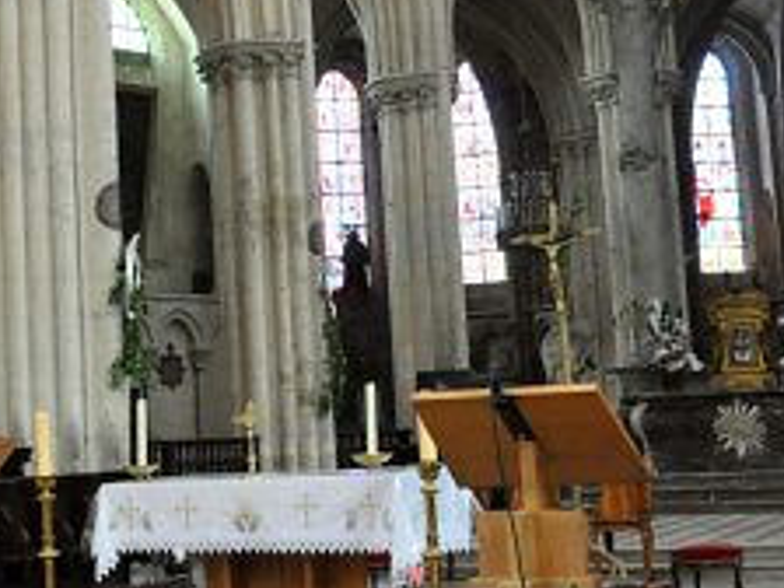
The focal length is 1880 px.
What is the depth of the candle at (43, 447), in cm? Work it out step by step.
Edges: (40, 408), (45, 478)
True span ≈ 29.5 cm
Span in the image = √((45 - 40)² + (478 - 408)²) = 70 px
Depth = focal length × true span / span in the image = 1880 × 29.5 / 70 = 792.3 cm
